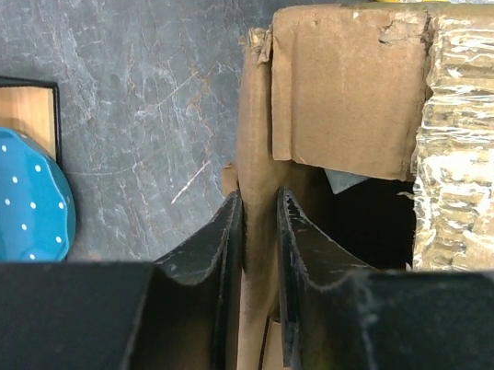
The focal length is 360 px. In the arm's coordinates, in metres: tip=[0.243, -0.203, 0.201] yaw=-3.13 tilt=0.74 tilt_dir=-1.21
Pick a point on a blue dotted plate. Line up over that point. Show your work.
Blue dotted plate: pixel (18, 202)
Spot straight below the gripper: (327, 132)
Offset right in the image ≈ -0.346 m
Offset up in the image ≈ -0.089 m
Image right, in the arm's axes = (cos(yaw), sin(yaw)) = (cos(-3.13), sin(-3.13)) = (-1.000, -0.012)
Image up, in the arm's axes = (-sin(yaw), cos(yaw)) = (0.012, -1.000)
Move = offset right × image right + offset up × image up = -0.346 × (-1.000, -0.012) + (-0.089) × (0.012, -1.000) = (0.345, 0.093) m
Goal = tip + move = (0.243, -0.203) + (0.345, 0.093) = (0.588, -0.110) m
Distance to move = √(0.345² + 0.093²) = 0.357 m
Lined up before moving (within 0.02 m)? 0.357 ≥ 0.02, so no
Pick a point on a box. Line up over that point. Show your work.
Box: pixel (336, 93)
Spot straight below the gripper: (327, 132)
Offset right in the image ≈ 0.031 m
Offset up in the image ≈ 0.043 m
Image right, in the arm's axes = (cos(yaw), sin(yaw)) = (cos(-3.13), sin(-3.13)) = (-1.000, -0.012)
Image up, in the arm's axes = (-sin(yaw), cos(yaw)) = (0.012, -1.000)
Move = offset right × image right + offset up × image up = 0.031 × (-1.000, -0.012) + 0.043 × (0.012, -1.000) = (-0.030, -0.043) m
Goal = tip + move = (0.243, -0.203) + (-0.030, -0.043) = (0.213, -0.246) m
Distance to move = √((-0.030)² + (-0.043)²) = 0.052 m
Lined up before moving (within 0.02 m)? 0.052 ≥ 0.02, so no
